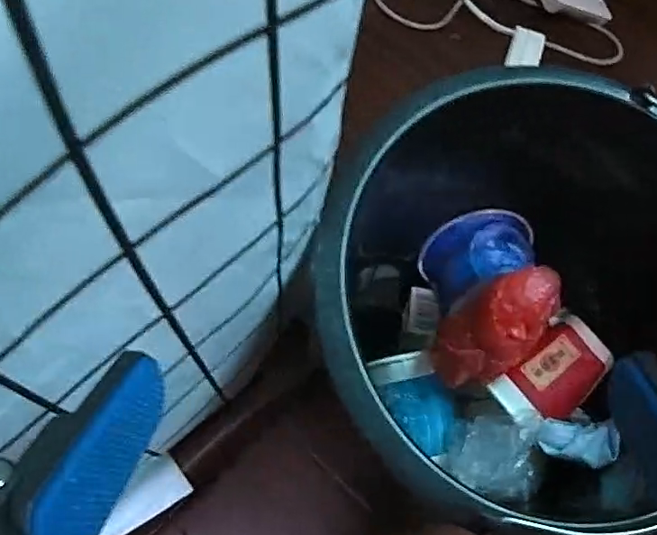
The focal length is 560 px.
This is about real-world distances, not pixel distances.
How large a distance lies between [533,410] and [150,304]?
0.277 meters

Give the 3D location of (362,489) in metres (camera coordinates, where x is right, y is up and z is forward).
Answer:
(0.023, -0.171, 0.401)

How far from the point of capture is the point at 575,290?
0.395 metres

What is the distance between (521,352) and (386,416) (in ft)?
0.573

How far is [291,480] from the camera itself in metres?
0.403

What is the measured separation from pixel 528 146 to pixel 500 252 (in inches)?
2.87

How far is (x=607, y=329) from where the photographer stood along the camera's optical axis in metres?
0.379

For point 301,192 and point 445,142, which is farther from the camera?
point 445,142

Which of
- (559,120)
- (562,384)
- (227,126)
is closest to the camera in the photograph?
(227,126)

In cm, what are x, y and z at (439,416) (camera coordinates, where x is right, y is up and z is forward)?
(7.5, -10.5, 37.0)

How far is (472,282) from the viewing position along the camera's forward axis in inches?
13.76

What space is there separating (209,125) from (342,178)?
0.438 ft

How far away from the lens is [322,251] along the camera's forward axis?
8.90 inches

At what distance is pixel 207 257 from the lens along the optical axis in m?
0.156

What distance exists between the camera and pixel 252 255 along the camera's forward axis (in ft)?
0.592

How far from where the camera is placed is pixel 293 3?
0.102 m

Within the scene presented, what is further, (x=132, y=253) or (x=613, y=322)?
(x=613, y=322)

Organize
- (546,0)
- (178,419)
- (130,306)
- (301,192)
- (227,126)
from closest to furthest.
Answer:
(227,126)
(130,306)
(301,192)
(178,419)
(546,0)

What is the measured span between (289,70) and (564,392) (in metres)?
0.306

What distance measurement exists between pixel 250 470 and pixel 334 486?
0.065 metres

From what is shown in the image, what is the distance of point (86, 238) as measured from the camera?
107 millimetres

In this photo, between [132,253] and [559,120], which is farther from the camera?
[559,120]

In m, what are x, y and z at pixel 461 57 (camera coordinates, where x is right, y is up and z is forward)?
(0.157, 0.248, 0.606)
